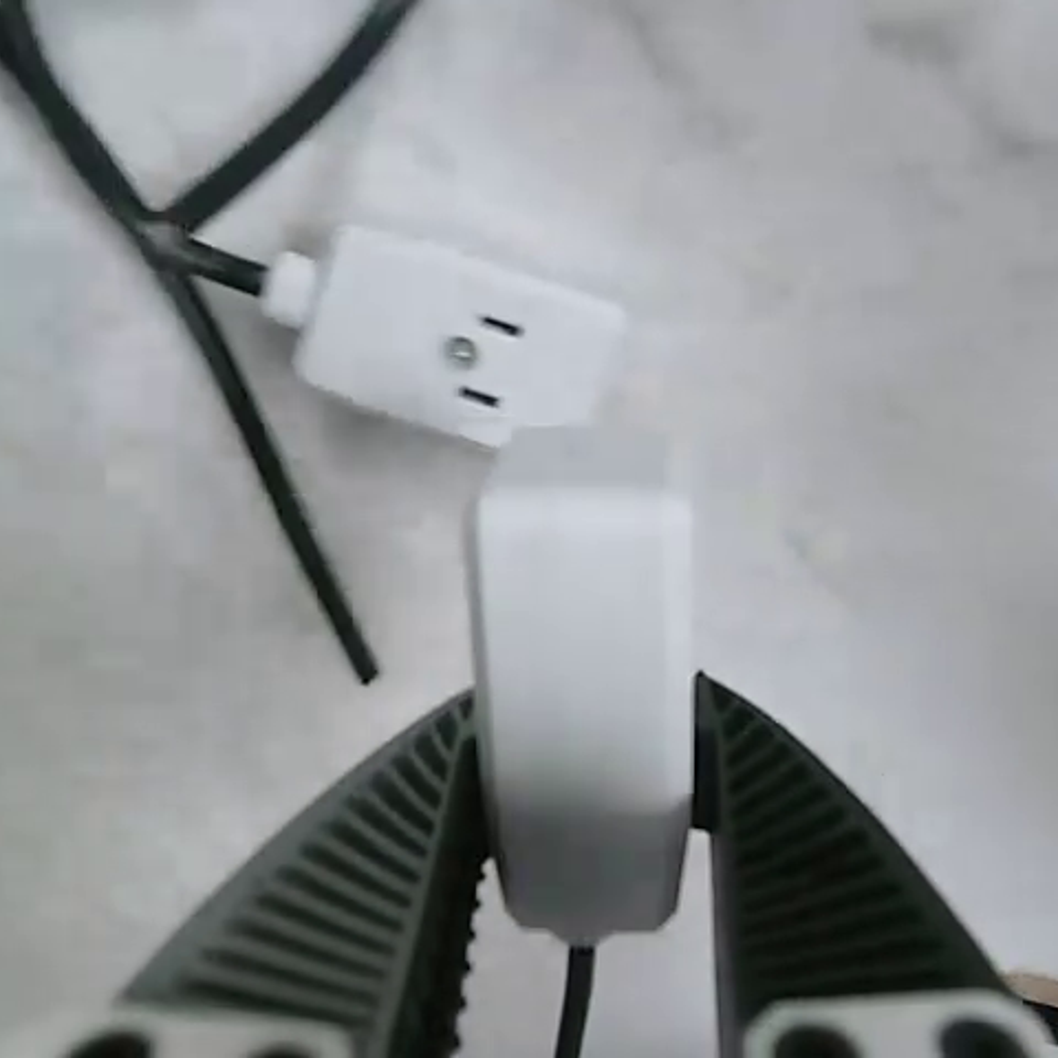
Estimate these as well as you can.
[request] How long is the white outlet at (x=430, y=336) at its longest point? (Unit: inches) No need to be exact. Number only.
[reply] 2
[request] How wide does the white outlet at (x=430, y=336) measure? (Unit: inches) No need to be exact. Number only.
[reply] 1
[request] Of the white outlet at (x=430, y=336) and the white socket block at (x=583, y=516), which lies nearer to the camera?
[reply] white socket block
